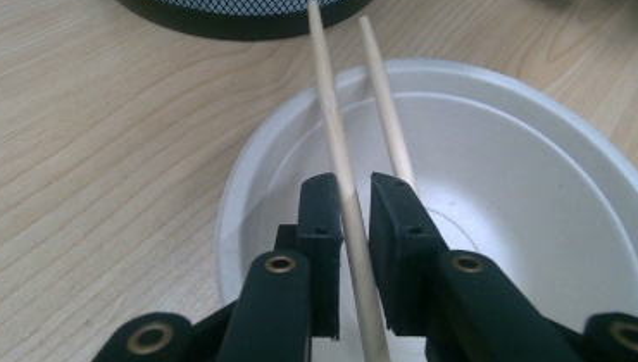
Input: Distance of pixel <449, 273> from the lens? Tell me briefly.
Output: Estimated at 6.8 cm.
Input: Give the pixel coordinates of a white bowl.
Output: <500, 192>
